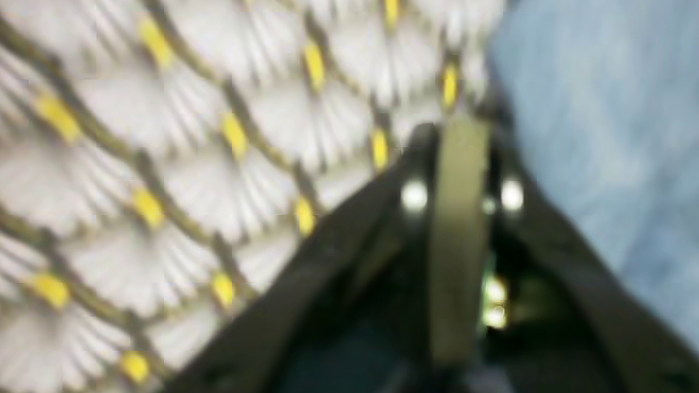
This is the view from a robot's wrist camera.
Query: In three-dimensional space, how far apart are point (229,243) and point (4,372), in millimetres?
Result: About 55 millimetres.
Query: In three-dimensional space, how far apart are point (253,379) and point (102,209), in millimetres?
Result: About 92 millimetres.
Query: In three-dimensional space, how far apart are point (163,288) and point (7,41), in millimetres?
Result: About 63 millimetres.
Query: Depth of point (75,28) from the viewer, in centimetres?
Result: About 13.9 centimetres.
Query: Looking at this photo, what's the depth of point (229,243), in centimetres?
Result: About 14.8 centimetres.
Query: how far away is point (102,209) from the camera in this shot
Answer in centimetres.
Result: About 14.3 centimetres.
